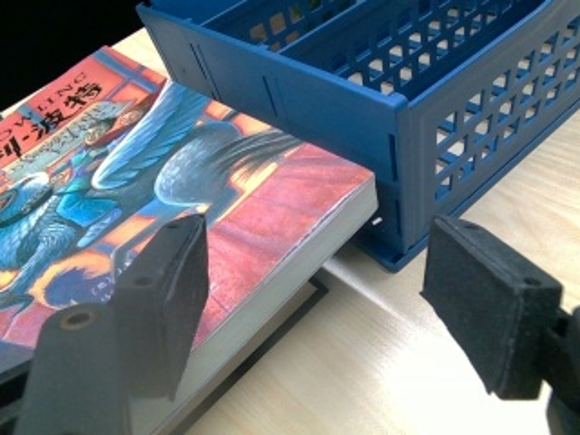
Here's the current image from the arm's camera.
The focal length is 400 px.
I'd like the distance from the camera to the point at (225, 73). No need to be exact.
Approx. 0.23 m
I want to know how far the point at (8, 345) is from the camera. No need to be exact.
Approx. 0.14 m
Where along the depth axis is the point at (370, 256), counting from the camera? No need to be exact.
Approx. 0.21 m
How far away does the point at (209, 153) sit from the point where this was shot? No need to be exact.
Approx. 0.18 m
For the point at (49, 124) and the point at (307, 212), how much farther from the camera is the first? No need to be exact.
Approx. 0.10 m
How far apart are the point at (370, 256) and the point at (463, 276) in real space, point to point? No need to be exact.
Approx. 0.12 m
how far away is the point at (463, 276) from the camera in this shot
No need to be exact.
Approx. 0.08 m
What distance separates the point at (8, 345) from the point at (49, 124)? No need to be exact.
Approx. 0.16 m
